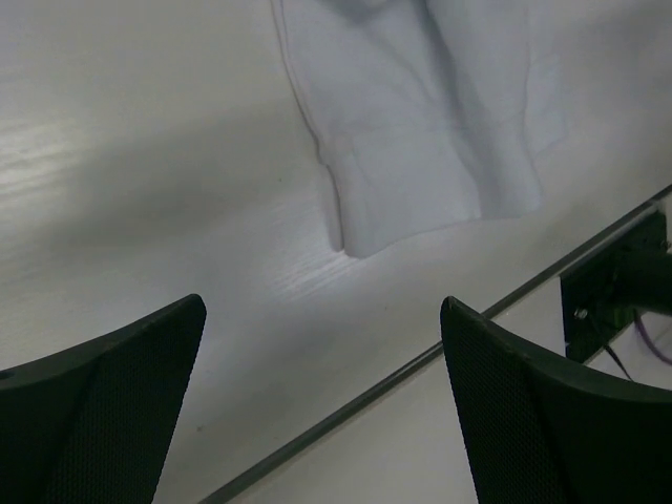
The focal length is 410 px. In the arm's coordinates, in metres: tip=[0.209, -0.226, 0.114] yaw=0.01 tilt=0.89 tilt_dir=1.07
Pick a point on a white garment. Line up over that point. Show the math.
White garment: pixel (421, 112)
Spot straight below the gripper: (235, 264)
Offset right in the image ≈ 0.129 m
Offset up in the image ≈ 0.096 m
Image right, in the arm's axes = (cos(yaw), sin(yaw)) = (cos(0.01), sin(0.01)) = (1.000, 0.010)
Image up, in the arm's axes = (-sin(yaw), cos(yaw)) = (-0.010, 1.000)
Move = offset right × image right + offset up × image up = 0.129 × (1.000, 0.010) + 0.096 × (-0.010, 1.000) = (0.128, 0.097) m
Goal = tip + move = (0.209, -0.226) + (0.128, 0.097) = (0.337, -0.129) m
Distance to move = √(0.128² + 0.097²) = 0.161 m
Lined up before the move (within 0.02 m)? 0.161 ≥ 0.02, so no
